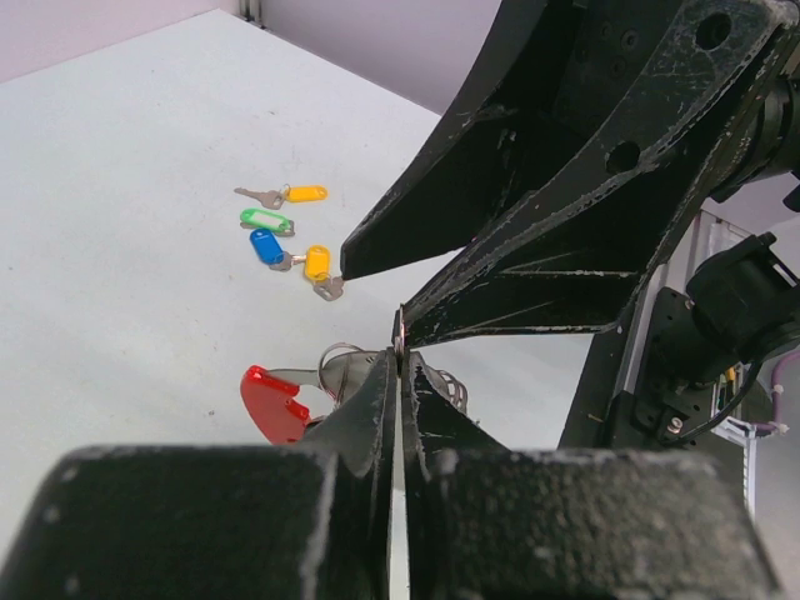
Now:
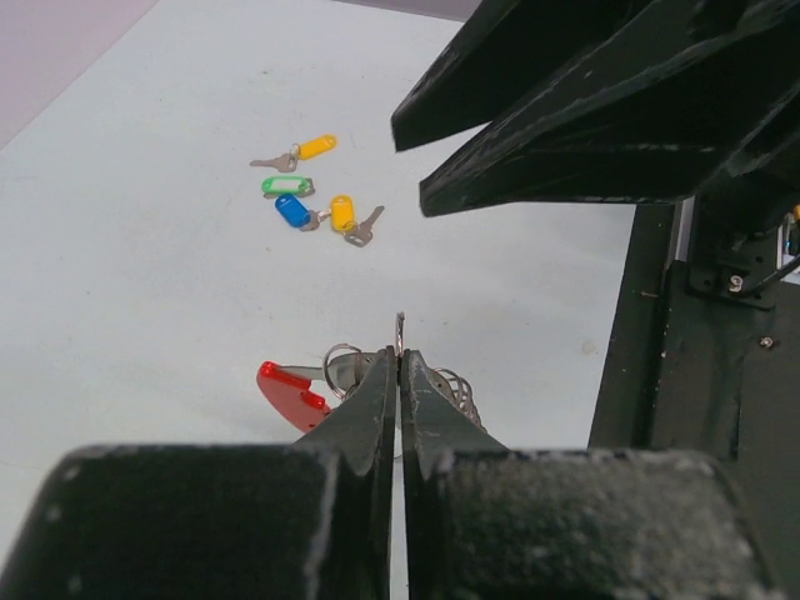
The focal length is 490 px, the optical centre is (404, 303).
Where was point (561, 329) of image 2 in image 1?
[510, 432]
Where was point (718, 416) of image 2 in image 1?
hidden
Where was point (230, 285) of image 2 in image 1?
[179, 303]
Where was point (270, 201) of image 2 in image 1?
[246, 231]
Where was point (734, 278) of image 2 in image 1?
[675, 419]
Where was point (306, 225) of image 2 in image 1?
[277, 265]
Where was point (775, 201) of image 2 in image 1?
[714, 359]
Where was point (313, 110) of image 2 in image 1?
[310, 160]
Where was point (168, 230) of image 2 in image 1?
[126, 229]
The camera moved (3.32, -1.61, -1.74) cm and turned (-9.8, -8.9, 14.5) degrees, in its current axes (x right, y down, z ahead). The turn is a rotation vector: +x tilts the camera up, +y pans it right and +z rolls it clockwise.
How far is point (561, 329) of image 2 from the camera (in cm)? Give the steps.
Match in image 1: (510, 432)
Lens distortion: small
Corrected for the turn = (510, 432) rotated by (9.8, 8.9, -14.5) degrees = (608, 310)
Shift in x = 608 - 561 = 47 px
Pixels from centre = 608 - 404 = 204 px
Depth = (focal length * move right - pixels from centre * move ahead) / shift = (490 * 3.32 - 204 * (-1.74)) / 47 = (1626.8 - (-354.96)) / 47 = 1981.76 / 47 = 42.2 cm
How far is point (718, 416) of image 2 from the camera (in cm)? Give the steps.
Match in image 1: hidden, so can't triangulate
Estimated depth ≈ 37.1 cm
